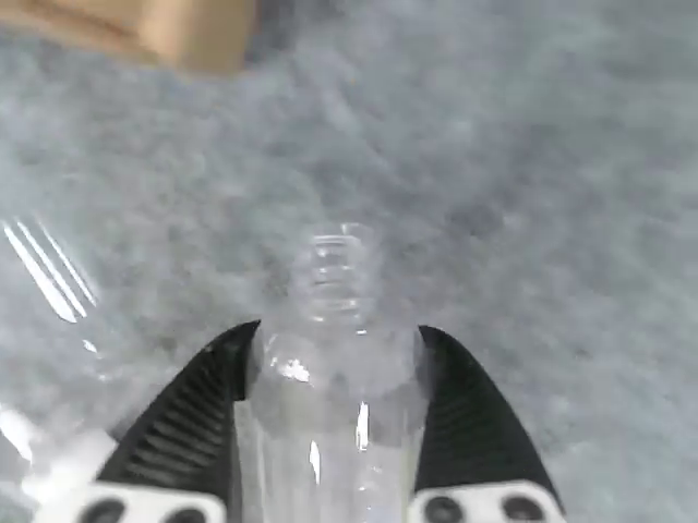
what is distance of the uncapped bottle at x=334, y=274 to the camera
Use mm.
132 mm.
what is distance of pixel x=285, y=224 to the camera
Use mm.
131 mm.
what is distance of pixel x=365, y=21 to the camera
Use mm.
114 mm.
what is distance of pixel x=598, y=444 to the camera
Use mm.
162 mm.
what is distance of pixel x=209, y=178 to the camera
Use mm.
126 mm.
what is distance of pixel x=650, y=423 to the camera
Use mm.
160 mm.
